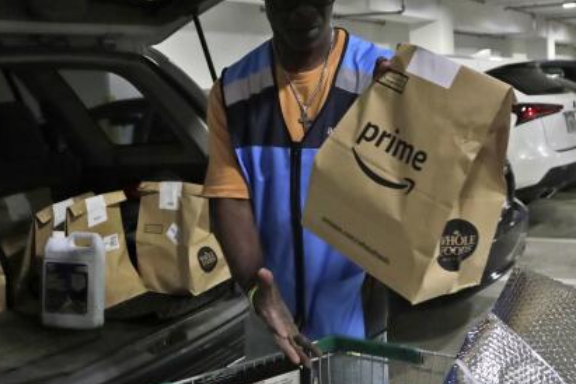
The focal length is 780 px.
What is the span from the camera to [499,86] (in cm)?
130

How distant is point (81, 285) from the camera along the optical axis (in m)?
2.92

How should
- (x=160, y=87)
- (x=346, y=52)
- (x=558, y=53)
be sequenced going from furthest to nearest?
(x=558, y=53), (x=160, y=87), (x=346, y=52)

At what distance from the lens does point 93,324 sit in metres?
2.87

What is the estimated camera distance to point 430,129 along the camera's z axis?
1337 mm

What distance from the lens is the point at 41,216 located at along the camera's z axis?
130 inches

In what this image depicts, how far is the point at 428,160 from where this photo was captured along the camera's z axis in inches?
52.4

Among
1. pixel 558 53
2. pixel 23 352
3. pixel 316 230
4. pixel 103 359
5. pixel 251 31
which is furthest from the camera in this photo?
pixel 558 53

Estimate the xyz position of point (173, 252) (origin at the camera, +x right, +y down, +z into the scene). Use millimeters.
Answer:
(-453, 242, 3114)

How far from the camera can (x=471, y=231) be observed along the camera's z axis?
4.45 feet

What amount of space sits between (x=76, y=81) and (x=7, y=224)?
2.49ft

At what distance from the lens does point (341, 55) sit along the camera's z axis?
1712mm

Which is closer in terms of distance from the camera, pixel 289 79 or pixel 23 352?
pixel 289 79

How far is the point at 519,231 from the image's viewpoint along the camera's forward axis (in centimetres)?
401

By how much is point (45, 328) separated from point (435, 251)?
6.67 feet

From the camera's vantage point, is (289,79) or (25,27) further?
(25,27)

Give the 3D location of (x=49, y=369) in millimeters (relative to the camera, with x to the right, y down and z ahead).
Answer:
(-710, 530, 2367)

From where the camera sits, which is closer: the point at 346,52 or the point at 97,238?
the point at 346,52

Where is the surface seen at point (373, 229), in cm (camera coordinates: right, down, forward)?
(15, 7, 138)

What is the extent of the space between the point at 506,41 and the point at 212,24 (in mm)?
16156

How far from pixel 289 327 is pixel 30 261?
2.11 meters

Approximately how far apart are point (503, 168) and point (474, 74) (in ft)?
0.56

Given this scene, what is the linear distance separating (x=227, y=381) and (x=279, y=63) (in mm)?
750
